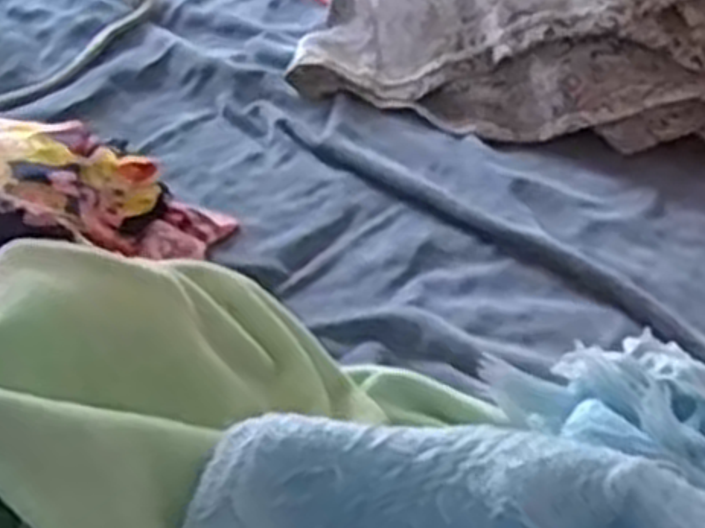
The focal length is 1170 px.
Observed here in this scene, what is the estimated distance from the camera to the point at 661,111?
0.634m

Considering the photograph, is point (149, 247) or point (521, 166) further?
point (521, 166)

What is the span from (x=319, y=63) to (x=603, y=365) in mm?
379

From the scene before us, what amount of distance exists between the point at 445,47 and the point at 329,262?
0.192 meters

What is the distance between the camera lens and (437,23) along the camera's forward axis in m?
0.726

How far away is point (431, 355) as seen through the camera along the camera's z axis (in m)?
0.511

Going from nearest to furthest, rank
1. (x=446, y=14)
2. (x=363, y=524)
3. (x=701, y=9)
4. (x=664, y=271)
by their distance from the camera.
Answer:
(x=363, y=524)
(x=664, y=271)
(x=701, y=9)
(x=446, y=14)

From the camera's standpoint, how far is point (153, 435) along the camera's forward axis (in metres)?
0.308

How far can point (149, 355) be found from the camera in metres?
0.344

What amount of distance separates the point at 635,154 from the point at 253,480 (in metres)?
0.409

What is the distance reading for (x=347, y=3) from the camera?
0.786m

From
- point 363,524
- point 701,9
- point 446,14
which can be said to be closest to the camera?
point 363,524

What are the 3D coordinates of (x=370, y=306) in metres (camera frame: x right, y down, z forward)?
(0.008, 0.020, 0.547)

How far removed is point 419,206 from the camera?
625 mm

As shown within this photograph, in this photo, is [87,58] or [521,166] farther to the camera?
[87,58]

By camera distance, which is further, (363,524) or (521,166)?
(521,166)

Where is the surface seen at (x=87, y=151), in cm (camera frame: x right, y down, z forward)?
(-13.6, -5.8, 59.5)

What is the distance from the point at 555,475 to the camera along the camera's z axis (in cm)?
28.2

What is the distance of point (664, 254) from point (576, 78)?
4.92 inches

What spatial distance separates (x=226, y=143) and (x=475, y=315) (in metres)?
0.231

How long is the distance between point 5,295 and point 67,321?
1.9cm

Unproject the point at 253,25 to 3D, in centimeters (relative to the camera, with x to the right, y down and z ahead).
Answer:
(-7.0, -16.9, 82.4)

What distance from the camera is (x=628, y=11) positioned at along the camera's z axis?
63.7cm
